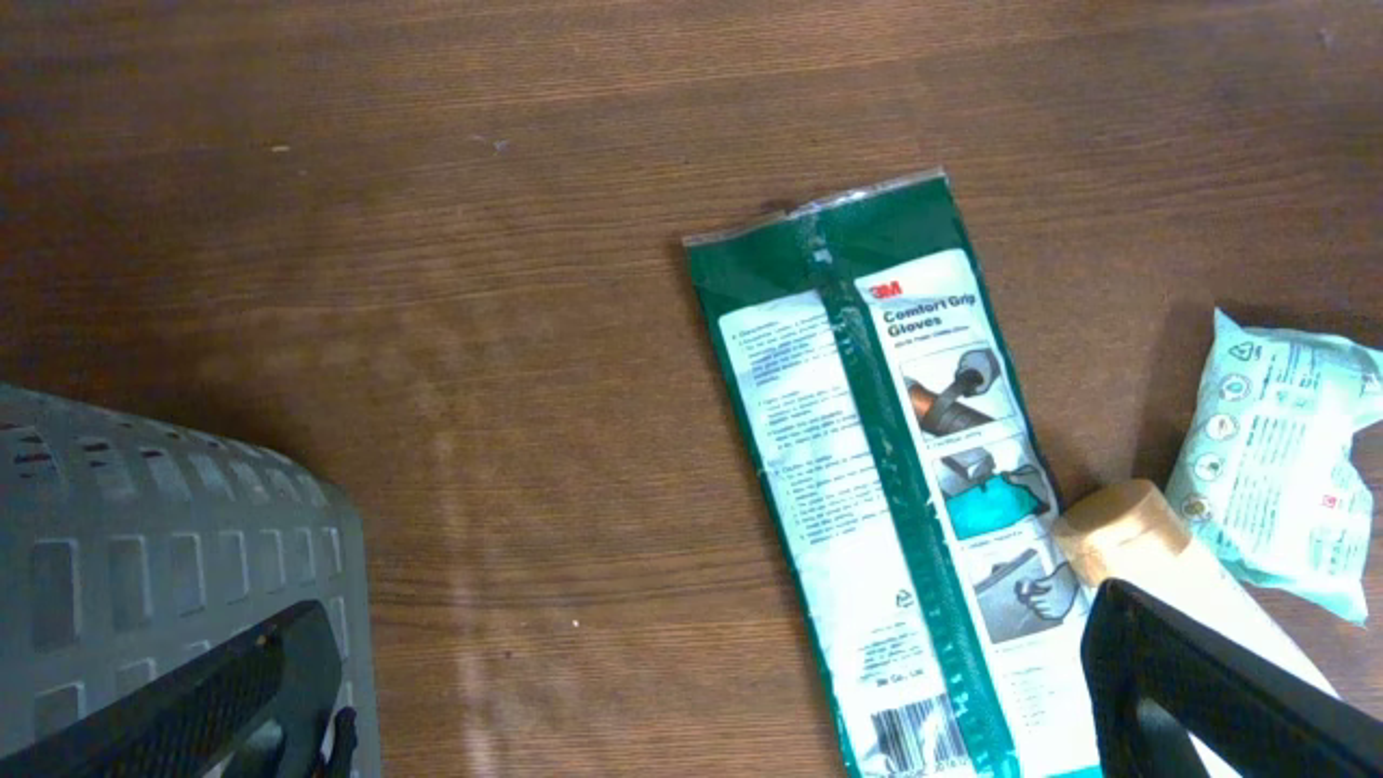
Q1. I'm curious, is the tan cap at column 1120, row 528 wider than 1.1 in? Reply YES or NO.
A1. YES.

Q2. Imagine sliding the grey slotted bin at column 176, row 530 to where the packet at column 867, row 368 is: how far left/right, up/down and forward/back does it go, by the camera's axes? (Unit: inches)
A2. Right 9.6 in, up 2.1 in, forward 4.8 in.

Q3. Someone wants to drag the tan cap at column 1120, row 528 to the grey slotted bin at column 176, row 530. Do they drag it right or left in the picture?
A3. Left.

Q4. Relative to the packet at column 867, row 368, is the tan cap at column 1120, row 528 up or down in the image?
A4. Down.

